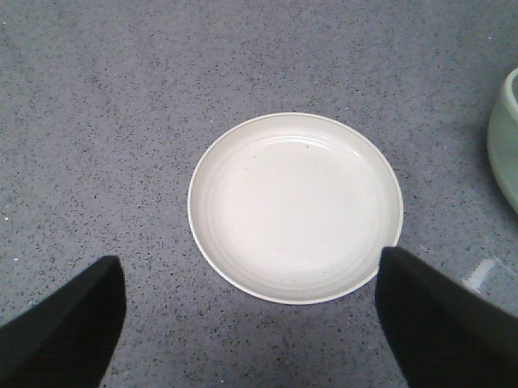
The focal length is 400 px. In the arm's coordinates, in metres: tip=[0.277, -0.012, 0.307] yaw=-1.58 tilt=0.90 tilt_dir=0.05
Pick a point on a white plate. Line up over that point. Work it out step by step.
White plate: pixel (295, 205)
Going straight down, the gripper lands at: (263, 358)
Offset right in the picture ≈ 0.034 m
Offset up in the picture ≈ 0.134 m
Picture right, in the arm's axes = (cos(yaw), sin(yaw)) = (cos(-1.58), sin(-1.58)) = (-0.009, -1.000)
Picture up, in the arm's axes = (-sin(yaw), cos(yaw)) = (1.000, -0.009)
Move = offset right × picture right + offset up × picture up = 0.034 × (-0.009, -1.000) + 0.134 × (1.000, -0.009) = (0.134, -0.035) m
New position = tip + move = (0.277, -0.012) + (0.134, -0.035) = (0.411, -0.047) m
Distance to move = √(0.134² + (-0.035)²) = 0.138 m
Lined up already (within 0.02 m)? 0.138 ≥ 0.02, so no
